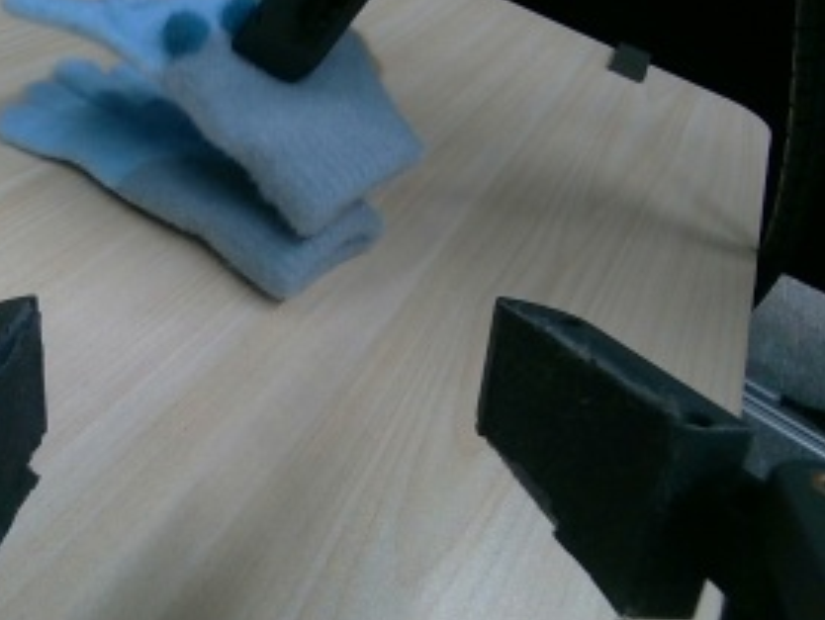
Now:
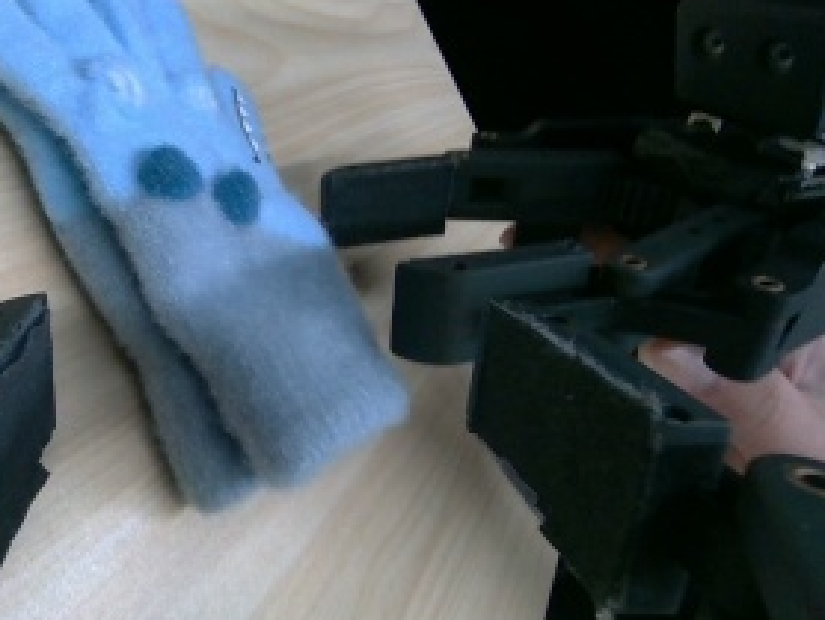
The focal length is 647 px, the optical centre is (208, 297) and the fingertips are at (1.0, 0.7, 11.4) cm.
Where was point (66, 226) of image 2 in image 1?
[126, 183]
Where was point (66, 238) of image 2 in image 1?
[129, 192]
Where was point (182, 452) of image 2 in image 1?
[248, 262]
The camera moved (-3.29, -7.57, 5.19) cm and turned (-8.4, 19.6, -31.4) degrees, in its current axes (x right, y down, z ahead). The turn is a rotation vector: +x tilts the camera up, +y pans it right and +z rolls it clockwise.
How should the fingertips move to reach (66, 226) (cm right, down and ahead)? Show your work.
Same point in image 1: (126, 183)
Lens distortion: small
Without the rotation = (126, 183) rotated by (8.4, -19.6, 31.4) degrees = (-2, -24)
Shift in y = -24 - 226 = -250 px
Pixels from centre = -24 - 297 = -321 px
Depth = (focal length × move down - pixels from centre × move ahead) / shift = (647 × (-7.57) - (-321) × 5.19) / (-250) = (-4897.79 - (-1665.99)) / (-250) = -3231.8 / (-250) = 12.9 cm
Right of the camera = (x - centre x) × depth / focal length = (66 - 208) × 12.9 / 647 = -2.8 cm
Down from the camera = (y - centre y) × depth / focal length = (226 - 297) × 12.9 / 647 = -1.4 cm
From the fingertips = (right, down, depth) - fingertips = (-2.8, -1.4, 12.9) - (1.0, 0.7, 11.4) = (-3.8, -2.1, 1.5) cm
Between the fingers? no
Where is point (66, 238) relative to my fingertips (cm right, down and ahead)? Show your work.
Same point in image 1: (129, 192)
Lens distortion: small
Without the rotation = (129, 192) rotated by (8.4, -19.6, 31.4) degrees = (-5, -13)
Shift in y = -13 - 238 = -251 px
Pixels from centre = -13 - 297 = -310 px
Depth = (focal length × move down - pixels from centre × move ahead) / shift = (647 × (-7.57) - (-310) × 5.19) / (-251) = (-4897.79 - (-1608.9)) / (-251) = -3288.89 / (-251) = 13.1 cm
Right of the camera = (x - centre x) × depth / focal length = (66 - 208) × 13.1 / 647 = -2.9 cm
Down from the camera = (y - centre y) × depth / focal length = (238 - 297) × 13.1 / 647 = -1.2 cm
From the fingertips = (right, down, depth) - fingertips = (-2.9, -1.2, 13.1) - (1.0, 0.7, 11.4) = (-3.9, -1.9, 1.7) cm
Between the fingers? no
